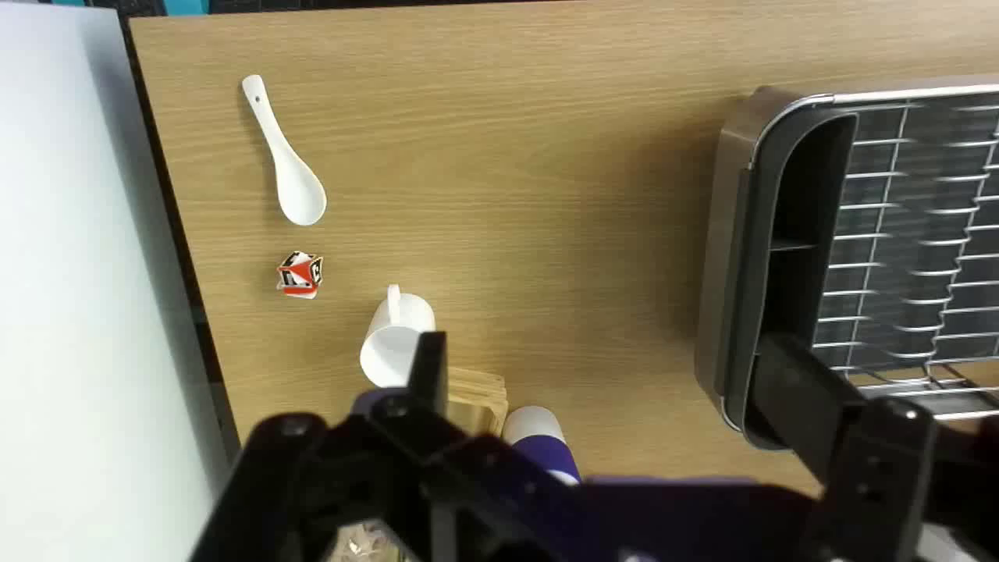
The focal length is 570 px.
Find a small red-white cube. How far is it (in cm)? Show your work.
Pixel: (300, 274)
Endpoints: (299, 297), (301, 251)
Size in the image = √((301 - 299)² + (297 - 251)²) = 46 px
Actual size ≈ 4.5 cm
Distance from the camera = focal length · actual size / size in the image = 570 · 4.5 / 46 = 55.8 cm
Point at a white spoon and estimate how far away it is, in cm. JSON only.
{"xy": [292, 176], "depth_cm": 54.2}
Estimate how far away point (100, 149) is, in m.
0.574
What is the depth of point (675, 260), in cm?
61.0
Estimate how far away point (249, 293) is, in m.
0.597
